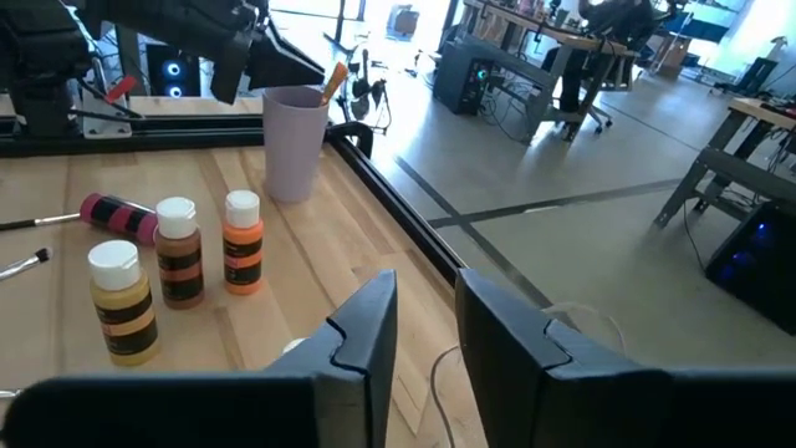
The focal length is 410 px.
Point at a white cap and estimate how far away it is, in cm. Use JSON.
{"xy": [115, 268], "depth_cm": 25.3}
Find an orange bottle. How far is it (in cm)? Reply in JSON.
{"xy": [244, 223], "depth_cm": 33.9}
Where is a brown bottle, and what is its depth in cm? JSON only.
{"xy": [178, 237], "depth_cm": 31.3}
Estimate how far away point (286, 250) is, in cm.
44.3
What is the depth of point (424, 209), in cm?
218.7
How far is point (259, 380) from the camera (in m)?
0.034
